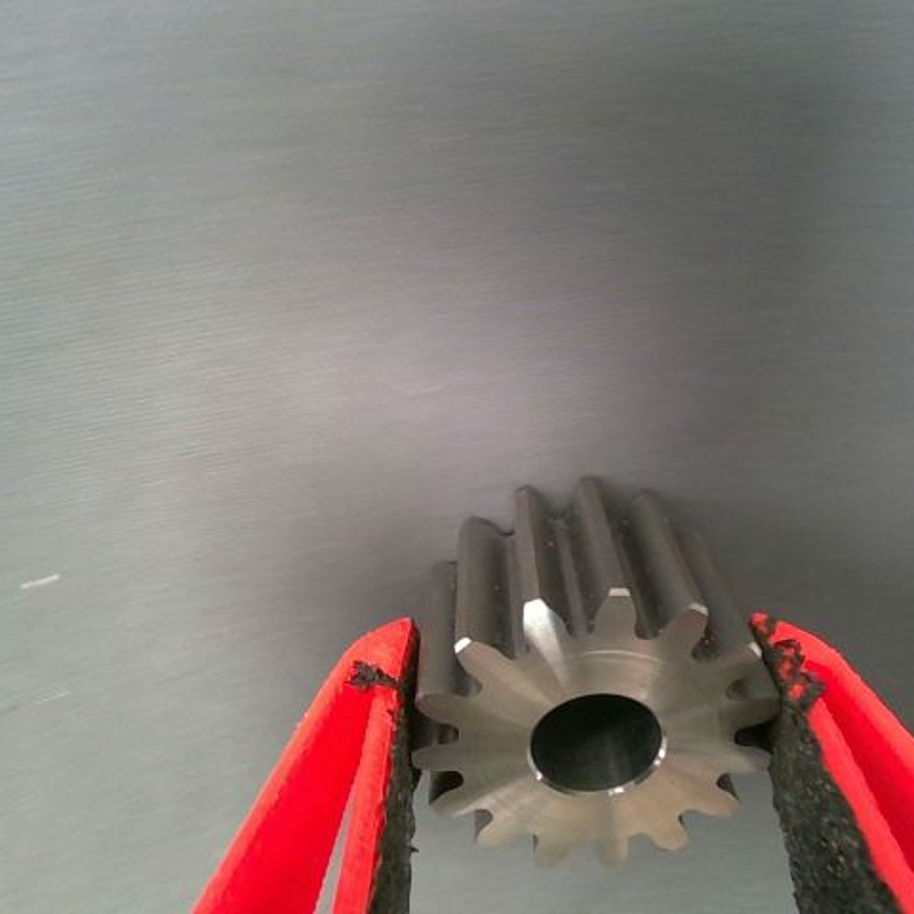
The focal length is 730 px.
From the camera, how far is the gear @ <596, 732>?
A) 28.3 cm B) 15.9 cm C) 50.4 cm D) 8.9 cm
D
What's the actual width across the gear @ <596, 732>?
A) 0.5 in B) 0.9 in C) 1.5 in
C
